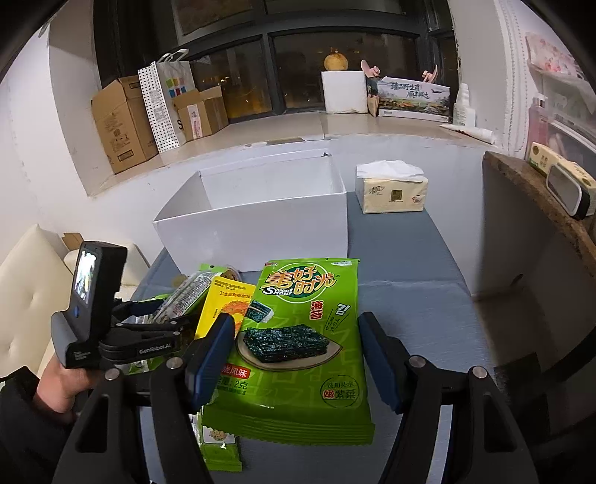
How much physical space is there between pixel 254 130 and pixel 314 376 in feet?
2.443

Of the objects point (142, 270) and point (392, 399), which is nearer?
point (392, 399)

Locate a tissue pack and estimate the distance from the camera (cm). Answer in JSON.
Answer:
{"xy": [391, 190], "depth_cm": 39.0}

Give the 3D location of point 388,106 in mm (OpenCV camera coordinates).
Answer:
(337, -537, 632)

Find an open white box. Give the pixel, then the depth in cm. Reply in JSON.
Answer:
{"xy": [260, 208], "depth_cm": 28.0}

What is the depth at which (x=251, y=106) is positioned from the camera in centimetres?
89.2

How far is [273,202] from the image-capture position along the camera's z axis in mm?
275

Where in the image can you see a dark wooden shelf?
[532, 184]

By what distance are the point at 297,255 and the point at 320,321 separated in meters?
0.212

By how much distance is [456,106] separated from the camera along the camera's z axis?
506 mm

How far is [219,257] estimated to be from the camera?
1.112ft

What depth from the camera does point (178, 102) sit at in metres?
0.659

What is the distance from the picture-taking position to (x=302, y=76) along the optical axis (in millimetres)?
781

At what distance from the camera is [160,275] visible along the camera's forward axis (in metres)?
0.385

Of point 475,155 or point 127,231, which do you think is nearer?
point 475,155

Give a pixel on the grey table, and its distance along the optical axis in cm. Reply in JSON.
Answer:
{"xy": [409, 260], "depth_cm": 32.8}

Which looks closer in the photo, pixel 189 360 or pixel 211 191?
pixel 189 360

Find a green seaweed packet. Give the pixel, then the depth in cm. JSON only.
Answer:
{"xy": [301, 342], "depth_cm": 11.3}

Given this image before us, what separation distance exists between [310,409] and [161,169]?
0.691 meters

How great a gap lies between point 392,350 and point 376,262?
27.2 cm

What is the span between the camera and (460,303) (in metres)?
0.252

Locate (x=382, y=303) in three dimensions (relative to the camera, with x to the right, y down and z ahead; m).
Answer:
(0.116, 0.061, 0.279)
